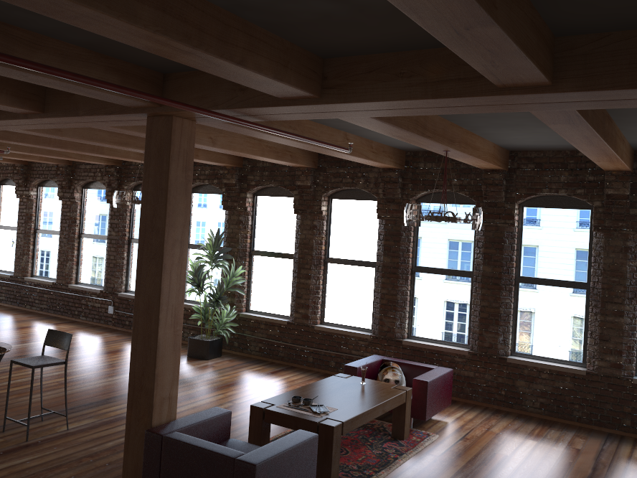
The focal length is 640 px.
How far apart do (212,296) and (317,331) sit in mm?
1750

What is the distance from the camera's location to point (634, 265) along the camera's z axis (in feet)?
25.3

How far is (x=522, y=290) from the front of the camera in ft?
27.9

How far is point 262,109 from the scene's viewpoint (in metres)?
4.54

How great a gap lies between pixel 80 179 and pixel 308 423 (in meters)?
8.94

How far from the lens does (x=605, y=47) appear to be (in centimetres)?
332

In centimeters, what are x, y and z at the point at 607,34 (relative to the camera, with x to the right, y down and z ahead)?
(152, -108, 332)

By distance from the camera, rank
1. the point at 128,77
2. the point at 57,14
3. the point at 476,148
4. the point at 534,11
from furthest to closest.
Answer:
the point at 476,148 > the point at 128,77 > the point at 534,11 > the point at 57,14

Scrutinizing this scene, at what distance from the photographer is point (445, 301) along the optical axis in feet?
29.7

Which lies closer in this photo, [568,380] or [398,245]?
[568,380]

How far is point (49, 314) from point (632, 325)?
10833mm

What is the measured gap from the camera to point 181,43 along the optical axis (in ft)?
10.00

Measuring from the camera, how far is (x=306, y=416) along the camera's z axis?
5.78 m

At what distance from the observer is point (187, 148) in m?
5.24

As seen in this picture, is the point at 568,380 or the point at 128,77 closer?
the point at 128,77

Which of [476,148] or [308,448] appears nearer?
[308,448]

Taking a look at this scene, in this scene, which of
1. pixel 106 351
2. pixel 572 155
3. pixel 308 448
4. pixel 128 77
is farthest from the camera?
pixel 106 351

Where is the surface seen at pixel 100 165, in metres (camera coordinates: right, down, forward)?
(-4.31, -1.45, 12.43)

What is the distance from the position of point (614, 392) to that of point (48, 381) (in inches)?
279

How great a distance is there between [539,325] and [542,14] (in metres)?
6.01

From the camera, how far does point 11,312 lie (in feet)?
43.3

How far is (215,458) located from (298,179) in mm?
5801

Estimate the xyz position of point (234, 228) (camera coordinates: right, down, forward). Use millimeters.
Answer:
(-1432, -179, 10763)
